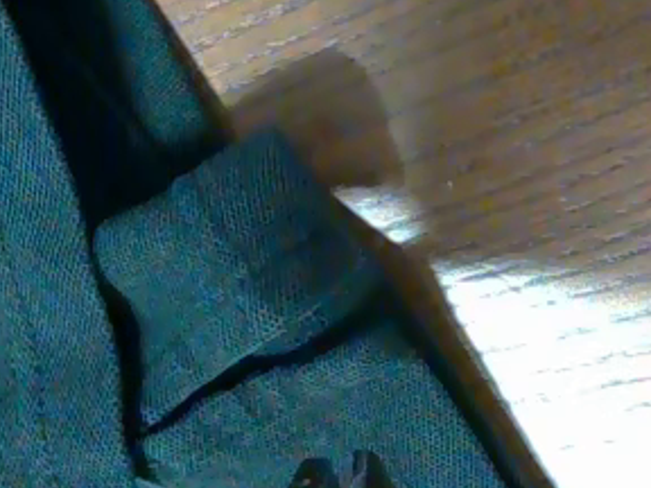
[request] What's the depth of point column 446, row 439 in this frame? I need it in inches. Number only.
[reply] 4.9
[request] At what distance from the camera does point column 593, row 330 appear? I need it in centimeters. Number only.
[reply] 11.9
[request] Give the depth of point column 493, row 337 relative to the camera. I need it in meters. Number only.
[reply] 0.124
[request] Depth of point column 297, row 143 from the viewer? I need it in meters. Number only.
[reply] 0.125
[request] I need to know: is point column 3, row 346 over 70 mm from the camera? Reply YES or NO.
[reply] YES
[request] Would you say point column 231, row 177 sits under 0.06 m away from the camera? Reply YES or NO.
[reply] NO
